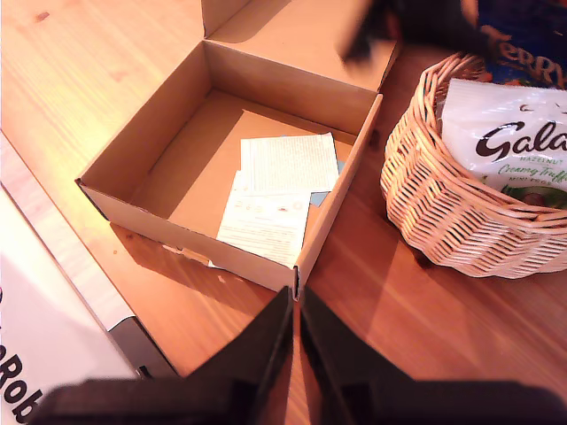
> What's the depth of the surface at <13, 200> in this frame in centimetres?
39.3 centimetres
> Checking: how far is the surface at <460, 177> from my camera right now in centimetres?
26.7 centimetres
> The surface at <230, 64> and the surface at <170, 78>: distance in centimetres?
7.4 centimetres
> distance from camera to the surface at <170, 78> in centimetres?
37.7 centimetres
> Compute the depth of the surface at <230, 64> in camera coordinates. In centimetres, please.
42.3 centimetres
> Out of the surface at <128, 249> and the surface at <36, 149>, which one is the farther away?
the surface at <36, 149>
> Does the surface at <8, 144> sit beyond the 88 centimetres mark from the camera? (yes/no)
no
